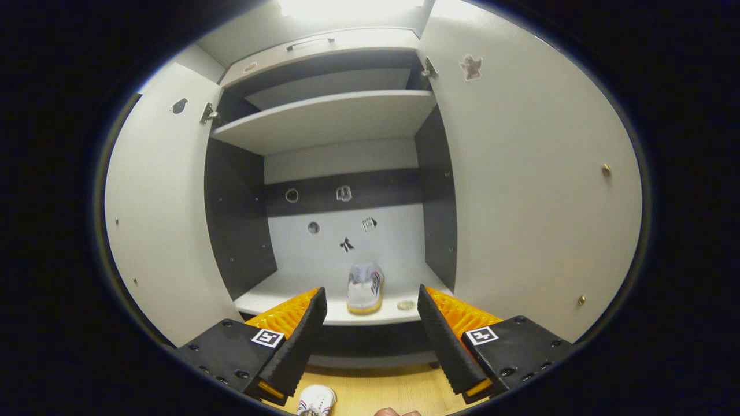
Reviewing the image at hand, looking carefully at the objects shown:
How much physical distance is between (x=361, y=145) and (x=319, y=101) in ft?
0.893

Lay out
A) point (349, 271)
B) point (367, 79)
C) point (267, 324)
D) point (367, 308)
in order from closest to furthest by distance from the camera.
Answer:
1. point (267, 324)
2. point (367, 308)
3. point (367, 79)
4. point (349, 271)

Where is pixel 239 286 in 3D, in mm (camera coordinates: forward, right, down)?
(325, -318, 205)

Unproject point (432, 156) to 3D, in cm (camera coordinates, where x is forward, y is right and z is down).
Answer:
(40.5, 15.0, -15.3)

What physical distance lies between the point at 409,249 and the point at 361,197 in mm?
232

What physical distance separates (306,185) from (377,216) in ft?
0.785

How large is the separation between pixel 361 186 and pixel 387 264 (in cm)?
28.0

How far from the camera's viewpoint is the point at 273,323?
78 mm

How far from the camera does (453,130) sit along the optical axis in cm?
25.3

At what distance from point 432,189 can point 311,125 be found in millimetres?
342

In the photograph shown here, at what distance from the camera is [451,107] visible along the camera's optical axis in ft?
0.766

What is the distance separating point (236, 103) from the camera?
0.988 ft

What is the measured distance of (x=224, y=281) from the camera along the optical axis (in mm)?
278

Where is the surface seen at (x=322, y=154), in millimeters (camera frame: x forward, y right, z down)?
(524, -147, -201)

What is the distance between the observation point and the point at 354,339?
1.302 ft

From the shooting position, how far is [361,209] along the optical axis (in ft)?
1.758

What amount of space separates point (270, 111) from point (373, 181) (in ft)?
1.170

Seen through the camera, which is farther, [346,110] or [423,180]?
[423,180]

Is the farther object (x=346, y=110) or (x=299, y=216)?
(x=299, y=216)

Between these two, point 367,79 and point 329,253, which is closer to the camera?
point 367,79

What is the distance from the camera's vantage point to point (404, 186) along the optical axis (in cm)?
53.6

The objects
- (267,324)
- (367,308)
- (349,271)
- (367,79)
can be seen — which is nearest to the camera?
(267,324)

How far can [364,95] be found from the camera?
263 mm
